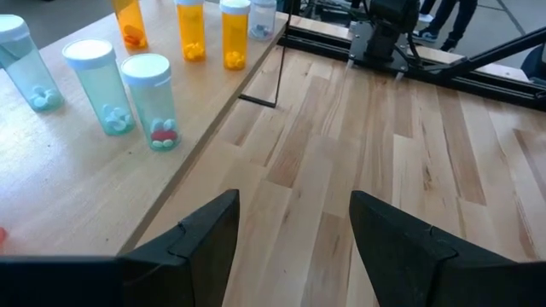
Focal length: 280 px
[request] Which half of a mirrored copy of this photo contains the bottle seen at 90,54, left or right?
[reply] Right.
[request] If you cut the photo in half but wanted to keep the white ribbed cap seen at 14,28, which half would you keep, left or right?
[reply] Left.
